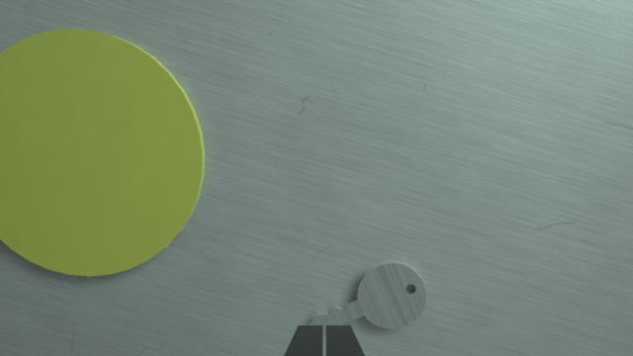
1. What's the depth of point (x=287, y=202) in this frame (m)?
Maybe 0.211 meters.
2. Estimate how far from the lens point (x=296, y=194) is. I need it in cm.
The depth is 21.0 centimeters.
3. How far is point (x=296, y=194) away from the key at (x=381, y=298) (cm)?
approx 5.3 centimeters
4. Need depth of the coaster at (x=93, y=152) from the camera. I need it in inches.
8.2 inches.
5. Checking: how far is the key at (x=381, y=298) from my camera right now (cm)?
It's roughly 21.1 centimeters from the lens.
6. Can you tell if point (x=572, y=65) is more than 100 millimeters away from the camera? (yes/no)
yes
